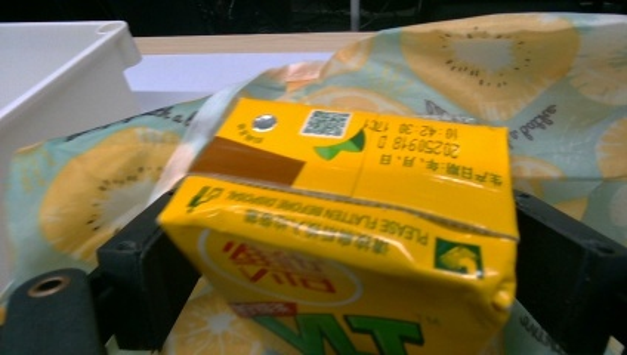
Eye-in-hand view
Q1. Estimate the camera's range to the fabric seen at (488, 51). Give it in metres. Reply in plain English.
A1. Depth: 0.101m.

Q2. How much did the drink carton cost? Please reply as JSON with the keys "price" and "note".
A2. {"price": null, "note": "The photo doesn't show what the carton cost, so I can't tell."}

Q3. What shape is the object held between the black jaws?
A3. A rectangular box

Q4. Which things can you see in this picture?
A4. I can see a yellow carton between black gripper jaws, a fruit-patterned cloth or sheet, and part of a white plastic container.

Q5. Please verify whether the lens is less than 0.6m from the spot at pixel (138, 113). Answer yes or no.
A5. yes

